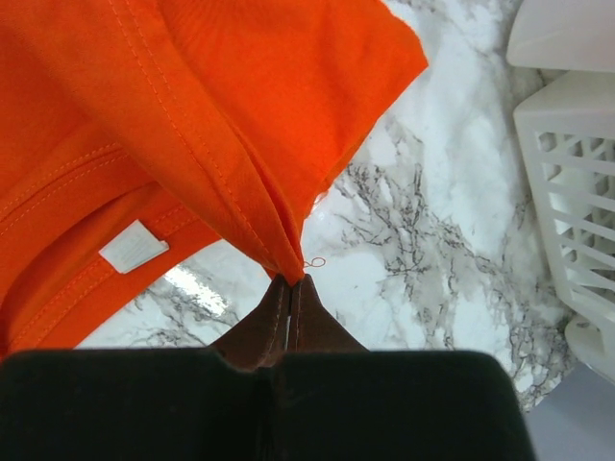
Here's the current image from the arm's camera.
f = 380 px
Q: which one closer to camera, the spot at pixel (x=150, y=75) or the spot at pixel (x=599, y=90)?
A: The spot at pixel (x=150, y=75).
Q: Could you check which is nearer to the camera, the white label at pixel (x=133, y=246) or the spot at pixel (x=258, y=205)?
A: The spot at pixel (x=258, y=205).
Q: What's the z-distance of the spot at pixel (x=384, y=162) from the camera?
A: 9.3 in.
